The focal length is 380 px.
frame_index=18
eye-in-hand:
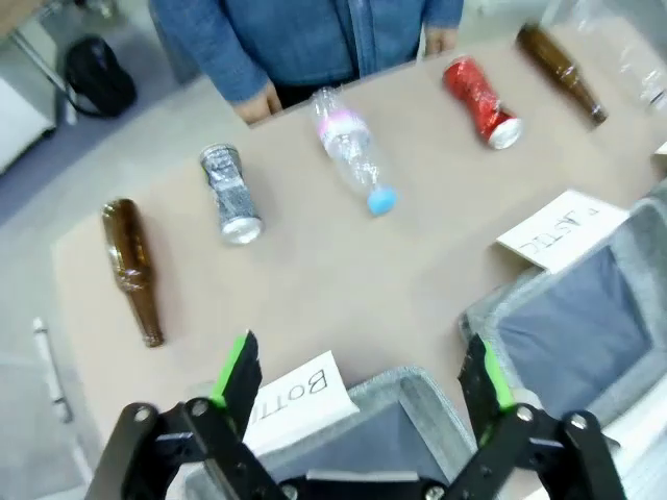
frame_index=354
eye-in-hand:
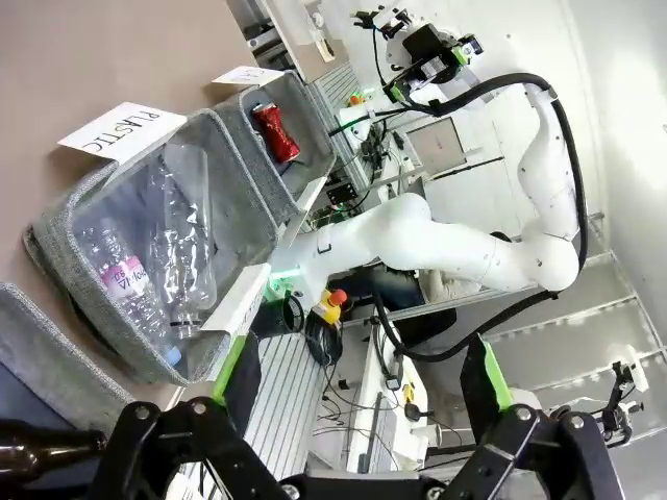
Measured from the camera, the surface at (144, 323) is 34.9cm away.
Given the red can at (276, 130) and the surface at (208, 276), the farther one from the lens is the red can at (276, 130).
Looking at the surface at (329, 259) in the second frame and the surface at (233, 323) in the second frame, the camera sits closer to the surface at (233, 323) in the second frame.
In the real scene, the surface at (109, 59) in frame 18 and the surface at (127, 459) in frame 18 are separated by 177.8cm, point to point.
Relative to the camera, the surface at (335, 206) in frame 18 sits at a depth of 45.8cm.
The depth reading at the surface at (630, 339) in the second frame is 229.7cm.
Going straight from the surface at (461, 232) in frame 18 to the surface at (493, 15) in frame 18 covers 192.4cm.
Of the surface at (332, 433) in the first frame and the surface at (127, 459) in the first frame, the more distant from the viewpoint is the surface at (332, 433) in the first frame.
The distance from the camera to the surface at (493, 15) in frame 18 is 165.7cm.
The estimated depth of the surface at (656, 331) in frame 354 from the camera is 219.8cm.
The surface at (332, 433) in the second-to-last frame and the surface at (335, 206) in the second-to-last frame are 26.5cm apart.
